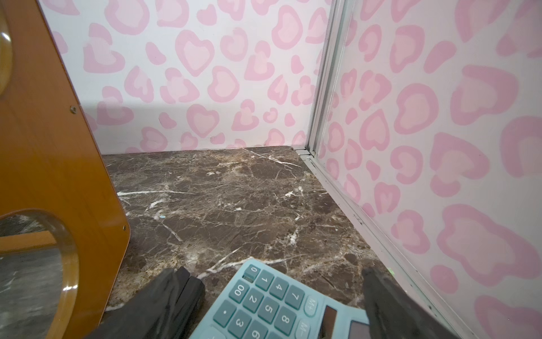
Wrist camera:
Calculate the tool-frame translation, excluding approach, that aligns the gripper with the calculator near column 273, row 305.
right: 0.1 in / down: 3.7 in
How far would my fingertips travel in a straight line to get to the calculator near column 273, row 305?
4.0 in
